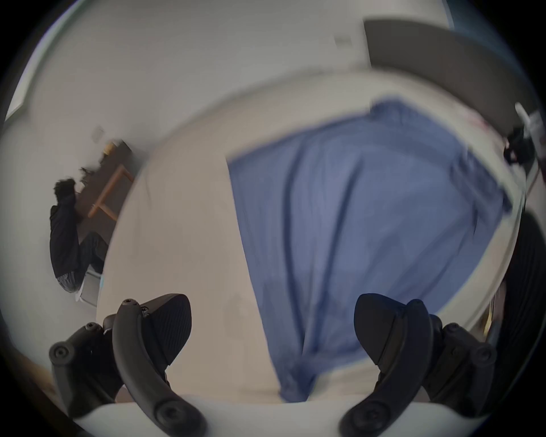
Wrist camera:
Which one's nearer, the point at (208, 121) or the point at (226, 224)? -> the point at (226, 224)
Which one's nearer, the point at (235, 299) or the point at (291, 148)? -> the point at (235, 299)
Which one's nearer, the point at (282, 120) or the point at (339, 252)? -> the point at (339, 252)
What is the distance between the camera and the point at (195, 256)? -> 29.2 centimetres
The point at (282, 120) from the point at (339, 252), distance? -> 46.9 centimetres
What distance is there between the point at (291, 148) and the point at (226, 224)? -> 24.2 centimetres
